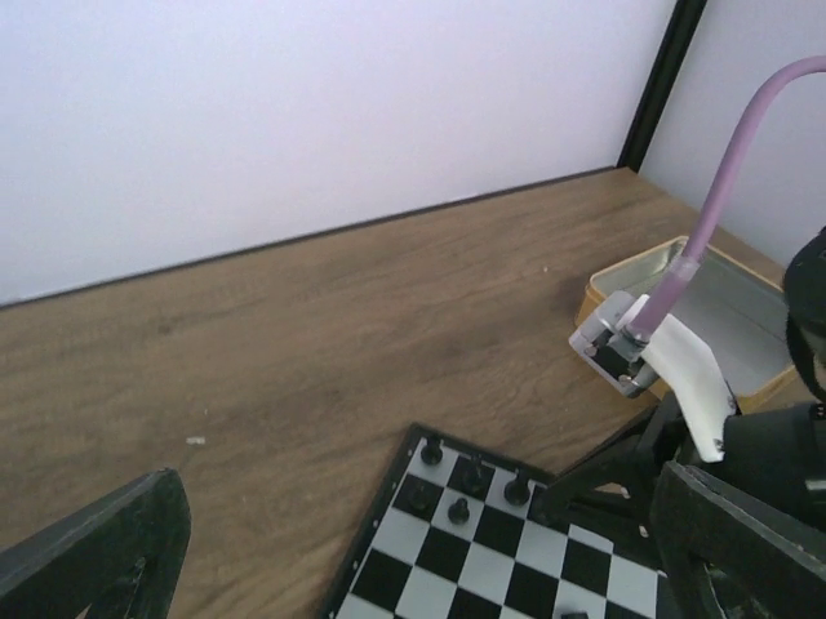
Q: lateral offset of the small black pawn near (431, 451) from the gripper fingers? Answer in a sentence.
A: Seen from the wrist camera, the small black pawn near (431, 451) is offset from the fingertips by 1.0 cm to the right.
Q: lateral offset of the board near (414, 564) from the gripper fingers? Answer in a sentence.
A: Seen from the wrist camera, the board is offset from the fingertips by 0.3 cm to the left.
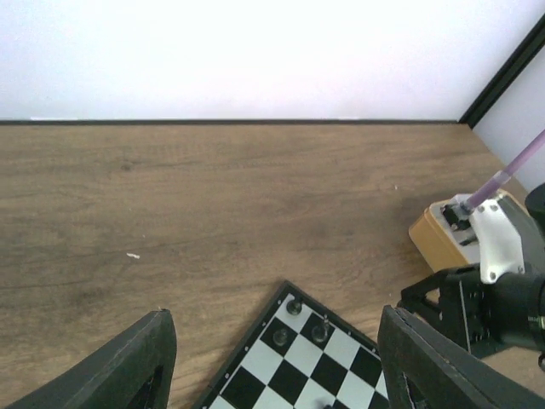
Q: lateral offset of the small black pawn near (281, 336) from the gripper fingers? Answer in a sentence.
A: Seen from the wrist camera, the small black pawn near (281, 336) is offset from the fingertips by 0.5 cm to the right.
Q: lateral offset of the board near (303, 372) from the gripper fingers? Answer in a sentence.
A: Seen from the wrist camera, the board is offset from the fingertips by 2.7 cm to the right.
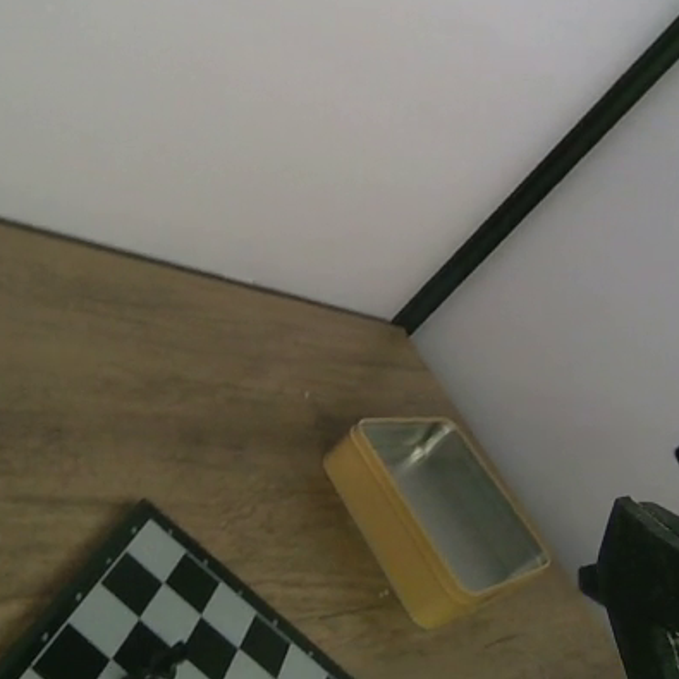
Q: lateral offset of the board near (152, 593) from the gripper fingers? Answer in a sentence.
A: Seen from the wrist camera, the board is offset from the fingertips by 8.5 cm to the left.
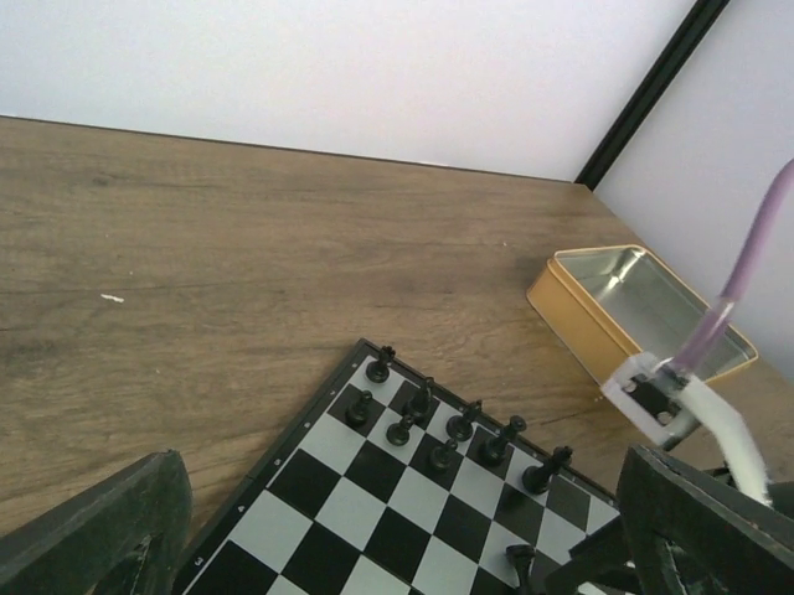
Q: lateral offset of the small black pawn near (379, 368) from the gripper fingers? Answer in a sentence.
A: Seen from the wrist camera, the small black pawn near (379, 368) is offset from the fingertips by 1.7 cm to the left.
